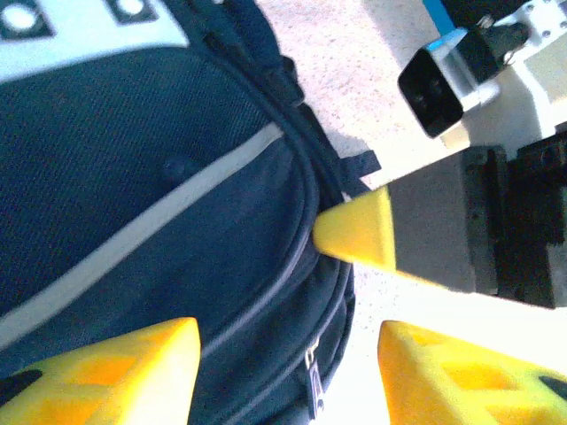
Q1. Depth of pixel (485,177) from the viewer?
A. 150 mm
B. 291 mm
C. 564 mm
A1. A

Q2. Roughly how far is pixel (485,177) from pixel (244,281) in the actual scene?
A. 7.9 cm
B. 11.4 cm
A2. B

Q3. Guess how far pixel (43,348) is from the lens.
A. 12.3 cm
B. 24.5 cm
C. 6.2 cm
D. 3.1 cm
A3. A

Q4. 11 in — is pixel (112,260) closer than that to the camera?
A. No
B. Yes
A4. B

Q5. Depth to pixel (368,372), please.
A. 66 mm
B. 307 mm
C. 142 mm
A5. B

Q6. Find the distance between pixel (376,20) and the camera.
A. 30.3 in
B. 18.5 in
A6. B

